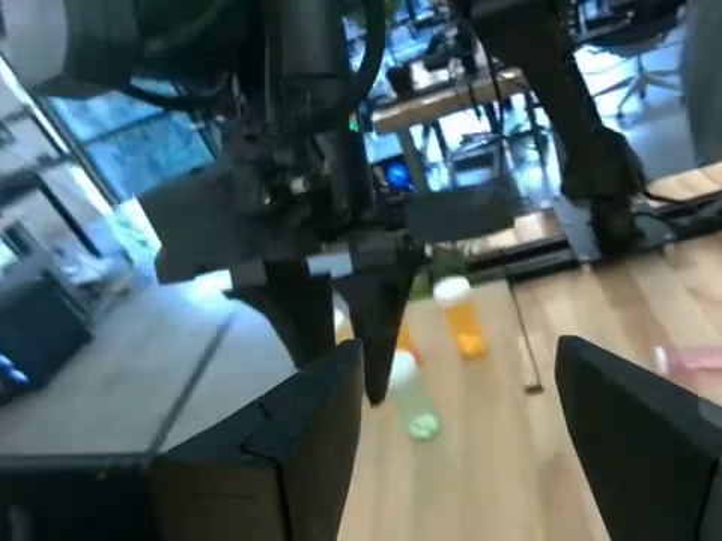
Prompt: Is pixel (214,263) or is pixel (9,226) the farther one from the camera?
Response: pixel (9,226)

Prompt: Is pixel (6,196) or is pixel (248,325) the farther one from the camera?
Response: pixel (6,196)

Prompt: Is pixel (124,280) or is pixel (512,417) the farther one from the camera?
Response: pixel (124,280)

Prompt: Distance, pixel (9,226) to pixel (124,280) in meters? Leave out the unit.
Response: 0.79

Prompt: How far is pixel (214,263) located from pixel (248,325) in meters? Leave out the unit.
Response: 2.51

